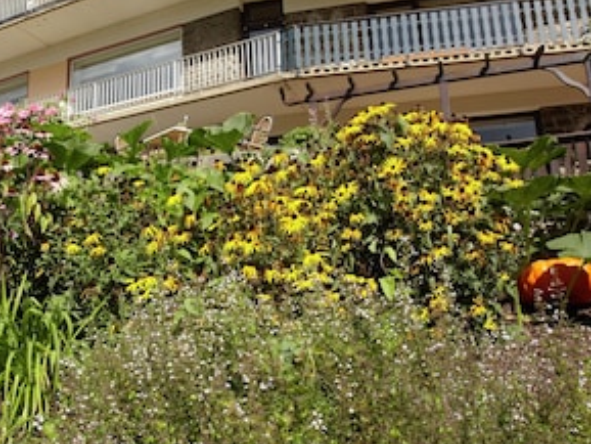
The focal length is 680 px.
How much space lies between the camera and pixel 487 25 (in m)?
12.3

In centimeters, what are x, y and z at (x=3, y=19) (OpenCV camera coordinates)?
(-693, -482, 1494)

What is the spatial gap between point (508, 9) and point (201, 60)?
18.0 ft

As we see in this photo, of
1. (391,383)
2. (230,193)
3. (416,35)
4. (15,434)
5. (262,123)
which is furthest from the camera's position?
(416,35)

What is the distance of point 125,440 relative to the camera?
2077 millimetres

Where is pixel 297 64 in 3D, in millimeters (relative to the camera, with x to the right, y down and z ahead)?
(-31, -2823, 12234)

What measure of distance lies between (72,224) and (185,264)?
0.70 metres

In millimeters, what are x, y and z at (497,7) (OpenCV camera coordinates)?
(3336, -3727, 12412)

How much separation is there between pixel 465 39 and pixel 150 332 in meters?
10.8

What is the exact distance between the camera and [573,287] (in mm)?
3803

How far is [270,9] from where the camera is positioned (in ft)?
44.9

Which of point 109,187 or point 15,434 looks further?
point 109,187

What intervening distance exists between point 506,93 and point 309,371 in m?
11.4

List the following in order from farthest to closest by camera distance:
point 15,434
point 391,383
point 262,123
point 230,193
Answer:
point 262,123 → point 230,193 → point 15,434 → point 391,383

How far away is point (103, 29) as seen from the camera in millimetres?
15058

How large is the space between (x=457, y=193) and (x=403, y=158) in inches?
12.4

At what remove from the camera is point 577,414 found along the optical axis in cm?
211

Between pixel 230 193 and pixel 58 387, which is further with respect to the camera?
pixel 230 193

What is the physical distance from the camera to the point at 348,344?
2.48 m

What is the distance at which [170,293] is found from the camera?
3550mm

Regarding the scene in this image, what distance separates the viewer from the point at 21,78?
16147 millimetres

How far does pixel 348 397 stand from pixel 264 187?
1718 mm

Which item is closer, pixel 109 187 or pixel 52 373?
pixel 52 373
